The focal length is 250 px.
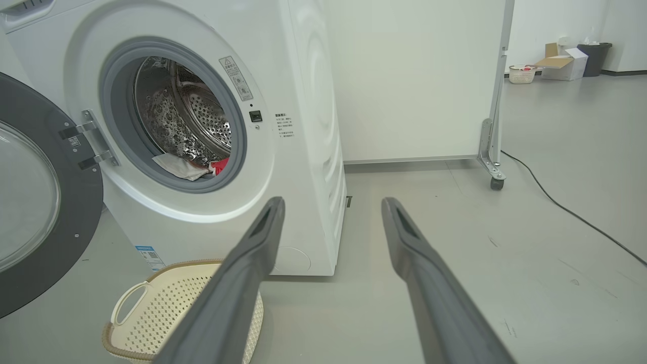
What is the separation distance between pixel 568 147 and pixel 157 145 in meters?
1.608

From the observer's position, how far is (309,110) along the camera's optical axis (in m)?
0.477

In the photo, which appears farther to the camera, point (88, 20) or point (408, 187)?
point (408, 187)

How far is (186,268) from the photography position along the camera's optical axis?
0.595m

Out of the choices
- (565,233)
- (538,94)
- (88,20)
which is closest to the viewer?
(88,20)

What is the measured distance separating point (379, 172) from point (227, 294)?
3.742ft

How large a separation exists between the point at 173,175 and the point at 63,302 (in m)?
0.597

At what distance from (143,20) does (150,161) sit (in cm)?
29.5

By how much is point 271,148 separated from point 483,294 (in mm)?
574

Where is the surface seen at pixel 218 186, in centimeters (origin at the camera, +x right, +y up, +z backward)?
(-23.2, 3.3, -54.9)

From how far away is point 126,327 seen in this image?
487mm

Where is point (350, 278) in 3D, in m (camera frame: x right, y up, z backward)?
(0.074, -0.209, -0.654)

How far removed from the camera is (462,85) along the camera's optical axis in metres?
0.865

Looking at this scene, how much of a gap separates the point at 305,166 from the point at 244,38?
0.226 metres

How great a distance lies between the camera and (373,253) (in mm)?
722

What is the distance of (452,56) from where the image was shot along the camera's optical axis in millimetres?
816

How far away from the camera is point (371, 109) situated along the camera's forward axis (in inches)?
37.77

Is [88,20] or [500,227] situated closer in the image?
[88,20]

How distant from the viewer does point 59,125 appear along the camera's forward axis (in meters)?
0.451

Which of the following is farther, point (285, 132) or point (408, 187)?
point (408, 187)

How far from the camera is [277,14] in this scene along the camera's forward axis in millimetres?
362

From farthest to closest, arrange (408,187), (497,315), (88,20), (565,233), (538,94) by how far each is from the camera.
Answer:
1. (538,94)
2. (408,187)
3. (565,233)
4. (497,315)
5. (88,20)

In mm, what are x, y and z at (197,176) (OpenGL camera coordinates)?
(-305, 59, -601)
